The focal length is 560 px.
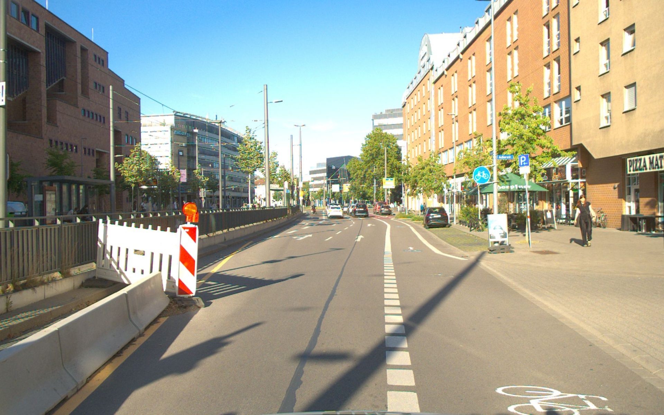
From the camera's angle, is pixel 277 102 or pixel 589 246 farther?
pixel 277 102

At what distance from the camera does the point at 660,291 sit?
9884 millimetres

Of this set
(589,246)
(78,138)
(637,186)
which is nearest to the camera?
(589,246)

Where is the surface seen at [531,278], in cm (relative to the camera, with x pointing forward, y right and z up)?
(1217, 422, -155)

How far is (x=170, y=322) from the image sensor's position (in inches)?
295

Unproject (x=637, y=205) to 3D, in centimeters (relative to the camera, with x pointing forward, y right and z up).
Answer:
(3029, 1625, -9)

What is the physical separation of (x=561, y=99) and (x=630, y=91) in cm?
945

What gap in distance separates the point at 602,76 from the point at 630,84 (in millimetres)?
2805

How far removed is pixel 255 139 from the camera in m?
35.7

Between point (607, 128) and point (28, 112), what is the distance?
53677mm

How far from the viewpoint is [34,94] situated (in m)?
57.2

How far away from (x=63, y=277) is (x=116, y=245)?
0.94 meters

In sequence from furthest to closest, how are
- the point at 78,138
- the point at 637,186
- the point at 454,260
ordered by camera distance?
the point at 78,138 → the point at 637,186 → the point at 454,260

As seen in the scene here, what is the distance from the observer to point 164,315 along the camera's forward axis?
7809 millimetres

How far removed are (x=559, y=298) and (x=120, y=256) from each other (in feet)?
24.8

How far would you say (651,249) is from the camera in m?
17.3

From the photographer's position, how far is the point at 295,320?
24.8ft

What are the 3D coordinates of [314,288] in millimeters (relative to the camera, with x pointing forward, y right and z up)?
(10669, -438, -1537)

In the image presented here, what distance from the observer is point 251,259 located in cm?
1652

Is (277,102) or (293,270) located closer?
(293,270)

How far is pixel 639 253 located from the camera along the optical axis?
53.6 feet

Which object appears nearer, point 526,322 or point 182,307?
point 526,322

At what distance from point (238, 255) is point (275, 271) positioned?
5.13 meters
